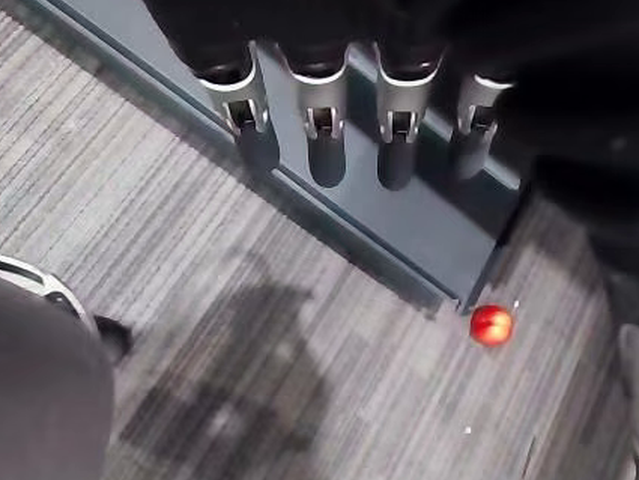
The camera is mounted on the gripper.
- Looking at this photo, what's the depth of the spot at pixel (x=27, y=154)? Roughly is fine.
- 57 centimeters
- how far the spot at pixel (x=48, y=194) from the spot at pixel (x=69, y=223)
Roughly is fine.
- 4 centimeters
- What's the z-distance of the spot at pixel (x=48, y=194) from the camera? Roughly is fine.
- 56 centimeters
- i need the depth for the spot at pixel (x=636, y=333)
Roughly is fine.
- 7 centimeters
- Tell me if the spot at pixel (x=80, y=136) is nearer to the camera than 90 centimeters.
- Yep
